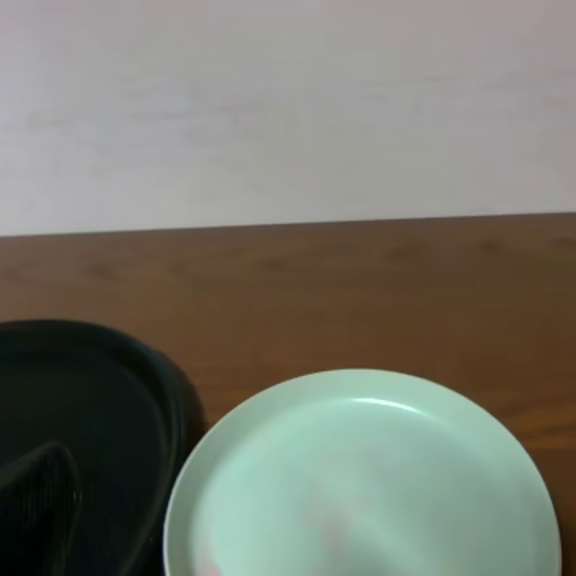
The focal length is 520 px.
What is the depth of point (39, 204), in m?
0.658
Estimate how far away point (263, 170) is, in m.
0.607
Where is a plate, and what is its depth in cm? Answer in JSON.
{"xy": [360, 477], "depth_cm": 28.9}
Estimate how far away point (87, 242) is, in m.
0.643
